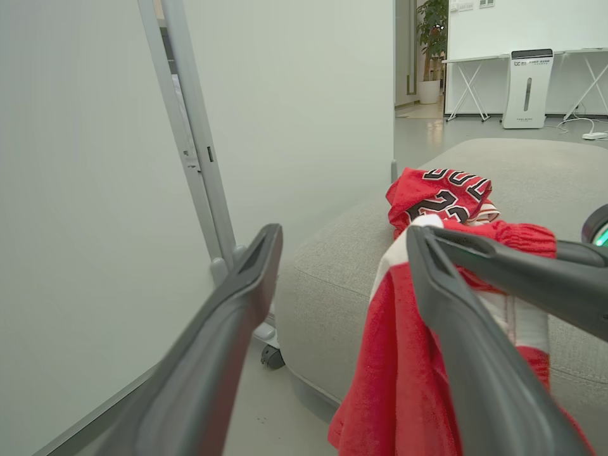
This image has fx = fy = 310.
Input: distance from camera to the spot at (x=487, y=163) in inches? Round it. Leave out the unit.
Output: 31
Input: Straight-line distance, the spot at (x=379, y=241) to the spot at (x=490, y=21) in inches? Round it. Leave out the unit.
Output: 145
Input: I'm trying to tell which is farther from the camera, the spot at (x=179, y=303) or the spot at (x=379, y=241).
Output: spot at (x=179, y=303)
